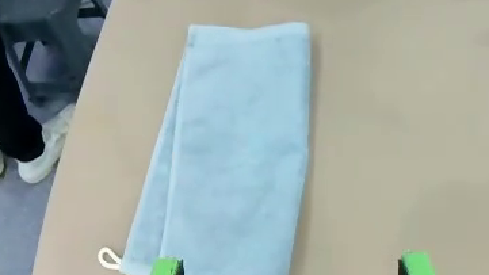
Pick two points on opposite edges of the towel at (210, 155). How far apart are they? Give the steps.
True size ≈ 18.1 cm
Endpoints: (155, 145), (305, 172)
Size in the image = √((305 - 155)² + (172 - 145)²) = 152 px
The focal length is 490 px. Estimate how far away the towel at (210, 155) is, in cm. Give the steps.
Distance from the camera = focal length × true size / size in the image = 490 × 18.1 / 152 = 58.3 cm
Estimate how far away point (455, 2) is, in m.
0.682
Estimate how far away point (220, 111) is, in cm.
59.3
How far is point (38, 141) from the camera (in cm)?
140.1
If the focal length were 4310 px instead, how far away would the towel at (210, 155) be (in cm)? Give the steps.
Distance from the camera = focal length × true size / size in the image = 4310 × 18.1 / 152 = 513.2 cm
